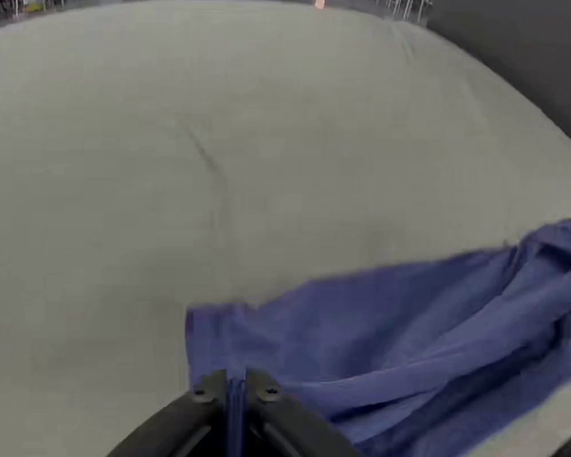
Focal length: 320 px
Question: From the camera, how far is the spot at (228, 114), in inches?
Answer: roughly 17 in

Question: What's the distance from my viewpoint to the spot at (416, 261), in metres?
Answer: roughly 0.31 m

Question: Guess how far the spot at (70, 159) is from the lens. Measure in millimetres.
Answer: roughly 316 mm

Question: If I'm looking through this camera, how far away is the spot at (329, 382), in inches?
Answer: roughly 7 in

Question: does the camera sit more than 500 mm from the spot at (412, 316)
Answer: no

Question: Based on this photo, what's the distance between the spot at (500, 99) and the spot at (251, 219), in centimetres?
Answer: roughly 89 cm

